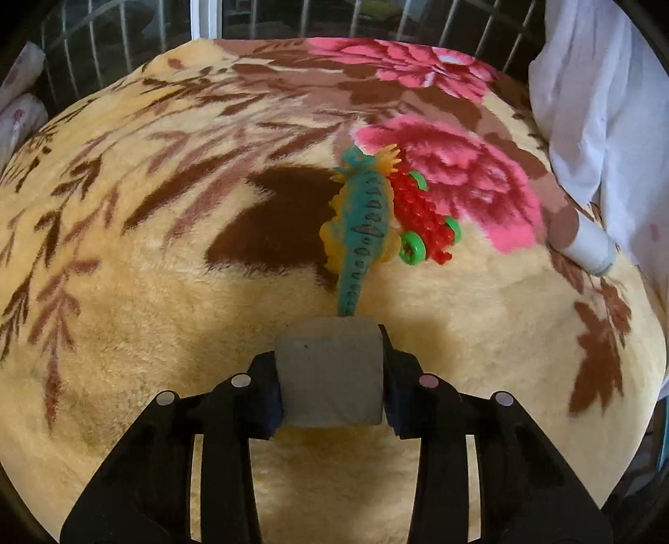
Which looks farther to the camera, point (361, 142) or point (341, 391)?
point (361, 142)

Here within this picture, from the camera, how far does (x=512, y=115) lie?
310 millimetres

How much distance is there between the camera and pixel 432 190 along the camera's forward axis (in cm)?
17.7

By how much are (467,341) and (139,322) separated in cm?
17.9

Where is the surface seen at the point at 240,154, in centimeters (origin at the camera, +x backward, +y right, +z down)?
(-16.5, -7.0, -8.6)

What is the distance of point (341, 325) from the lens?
9.5 centimetres

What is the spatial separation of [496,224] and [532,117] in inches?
16.41

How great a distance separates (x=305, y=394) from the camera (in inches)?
3.24

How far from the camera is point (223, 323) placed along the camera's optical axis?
0.116 meters

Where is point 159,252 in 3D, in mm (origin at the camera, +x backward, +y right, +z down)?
(-127, -105, -11)

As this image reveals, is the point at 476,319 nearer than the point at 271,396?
No

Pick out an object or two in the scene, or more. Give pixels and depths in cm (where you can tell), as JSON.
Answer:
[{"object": "grey block", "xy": [330, 370], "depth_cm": 8.4}, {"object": "white bottle", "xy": [590, 247]}, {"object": "yellow flowered blanket", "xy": [146, 272], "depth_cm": 12.0}, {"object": "white curtain", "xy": [602, 109]}]

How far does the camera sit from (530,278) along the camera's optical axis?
0.159m

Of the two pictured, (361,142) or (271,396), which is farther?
(361,142)

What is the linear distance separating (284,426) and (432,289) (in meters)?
0.107

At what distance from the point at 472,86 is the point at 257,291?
47.5 cm

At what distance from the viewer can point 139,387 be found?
8.7cm

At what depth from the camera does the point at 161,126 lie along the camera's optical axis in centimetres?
17.5
